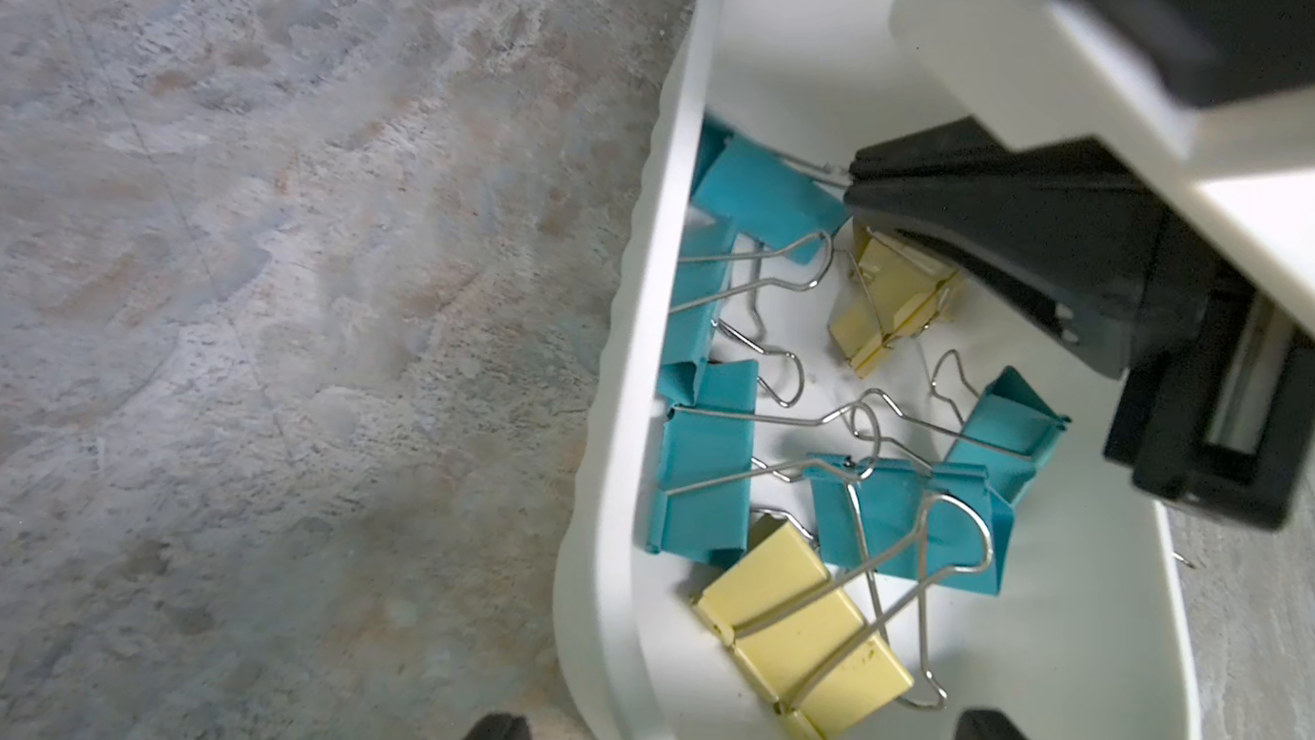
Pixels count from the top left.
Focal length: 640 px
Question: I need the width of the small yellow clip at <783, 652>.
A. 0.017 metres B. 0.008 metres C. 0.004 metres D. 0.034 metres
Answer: D.

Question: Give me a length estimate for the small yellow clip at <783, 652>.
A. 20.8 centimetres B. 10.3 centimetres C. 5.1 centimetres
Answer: C.

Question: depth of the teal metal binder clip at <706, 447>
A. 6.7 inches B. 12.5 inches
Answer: A.

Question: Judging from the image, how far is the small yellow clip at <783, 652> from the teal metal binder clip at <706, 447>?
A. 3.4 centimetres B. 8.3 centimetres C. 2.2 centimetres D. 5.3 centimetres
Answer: D.

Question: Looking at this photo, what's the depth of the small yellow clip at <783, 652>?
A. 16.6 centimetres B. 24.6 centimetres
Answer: A.

